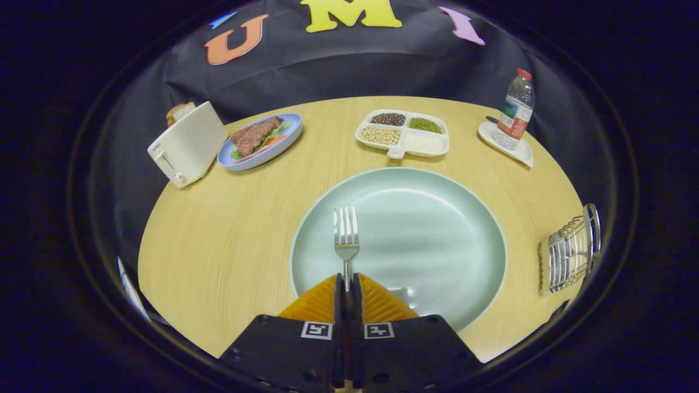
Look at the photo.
Tell me by how much the point at (342,149) is farther from the camera than the pale green plate at (436,219).
0.111 metres
What depth does the camera see the fork at (347,231) at?
0.177 metres
Now determine: the point at (226,249) or the point at (242,96), which is farther from the camera?
The point at (242,96)
Camera distance of the round wooden tabletop at (219,235)?
0.191 metres
What's the range from the camera to the point at (314,165)?
0.269 metres
How far off is the point at (315,158) from whoever took this picture?
0.281 metres
What is the distance between the fork at (347,231) and the round wooden tabletop at (219,235), measured point to point?
0.187 metres
